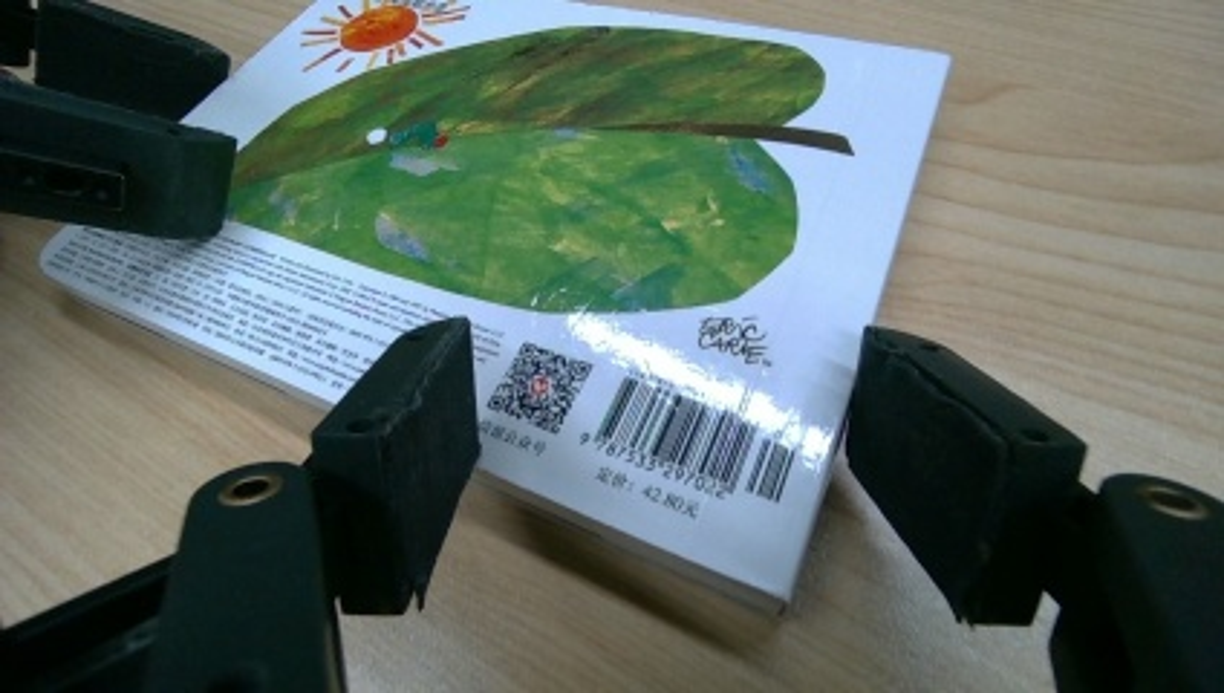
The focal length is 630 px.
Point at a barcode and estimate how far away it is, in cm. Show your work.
Location: (694, 440)
Edge pixels: (609, 407), (785, 471)
Size in pixels = sqrt((785 - 609)^2 + (471 - 407)^2) = 187 px
Actual size ≈ 2.7 cm
Depth = focal length * actual size / size in pixels = 630 * 2.7 / 187 = 9.1 cm
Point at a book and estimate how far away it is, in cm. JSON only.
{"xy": [610, 180], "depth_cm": 12.7}
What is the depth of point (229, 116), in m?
0.168
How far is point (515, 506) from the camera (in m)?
0.113
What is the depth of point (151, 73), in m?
0.165
